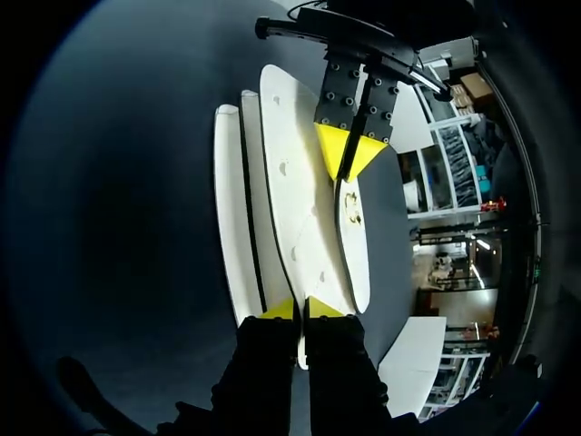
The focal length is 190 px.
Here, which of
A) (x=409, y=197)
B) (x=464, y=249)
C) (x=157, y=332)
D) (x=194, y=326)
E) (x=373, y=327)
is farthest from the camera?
(x=464, y=249)

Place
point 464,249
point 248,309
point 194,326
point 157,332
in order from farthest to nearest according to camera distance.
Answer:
point 464,249
point 248,309
point 194,326
point 157,332

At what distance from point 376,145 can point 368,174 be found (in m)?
0.24

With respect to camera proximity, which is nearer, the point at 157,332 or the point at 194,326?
the point at 157,332

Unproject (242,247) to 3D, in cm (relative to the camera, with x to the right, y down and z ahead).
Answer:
(-4.3, 1.7, 13.8)

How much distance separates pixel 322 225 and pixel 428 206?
2470 mm

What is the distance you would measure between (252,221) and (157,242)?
0.07 metres

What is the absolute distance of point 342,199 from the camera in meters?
0.15

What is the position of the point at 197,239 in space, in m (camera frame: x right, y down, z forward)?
(-0.070, 0.010, 0.117)

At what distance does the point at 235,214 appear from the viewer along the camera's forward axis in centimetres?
13.7

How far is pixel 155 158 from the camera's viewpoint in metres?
0.10

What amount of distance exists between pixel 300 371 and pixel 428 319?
22.14 inches

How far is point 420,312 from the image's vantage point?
115.99 inches

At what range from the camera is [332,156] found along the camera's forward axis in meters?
0.13

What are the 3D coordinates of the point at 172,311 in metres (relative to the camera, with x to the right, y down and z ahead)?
(-0.084, 0.056, 0.096)

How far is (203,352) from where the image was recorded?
10.4cm

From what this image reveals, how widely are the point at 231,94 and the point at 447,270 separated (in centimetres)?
397.4

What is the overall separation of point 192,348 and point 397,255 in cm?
47.2

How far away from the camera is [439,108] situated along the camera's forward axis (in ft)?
6.20

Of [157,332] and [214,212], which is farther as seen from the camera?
[214,212]

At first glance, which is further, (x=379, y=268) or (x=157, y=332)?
(x=379, y=268)

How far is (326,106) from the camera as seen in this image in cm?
10.9

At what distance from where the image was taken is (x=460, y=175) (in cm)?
169.5
